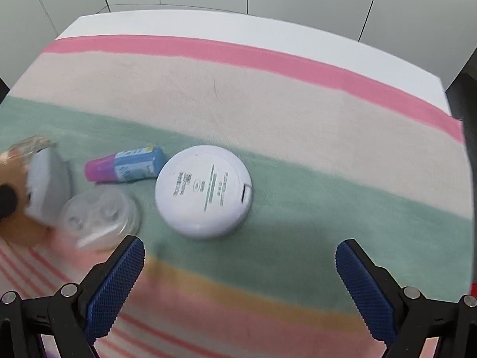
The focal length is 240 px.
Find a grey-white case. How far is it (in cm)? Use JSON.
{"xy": [46, 187], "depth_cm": 12.0}
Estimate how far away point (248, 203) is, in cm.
13.4
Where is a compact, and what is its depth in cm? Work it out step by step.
Pixel: (204, 191)
Opposite edges: (154, 191), (252, 191)
Size in the image = 252 - 154 = 98 px
Physical size ≈ 5.7 cm
Depth = focal length * physical size / size in the image = 240 * 5.7 / 98 = 14.0 cm
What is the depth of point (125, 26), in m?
0.243
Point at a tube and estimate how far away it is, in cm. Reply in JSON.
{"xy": [125, 169], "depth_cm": 14.0}
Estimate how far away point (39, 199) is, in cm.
11.6
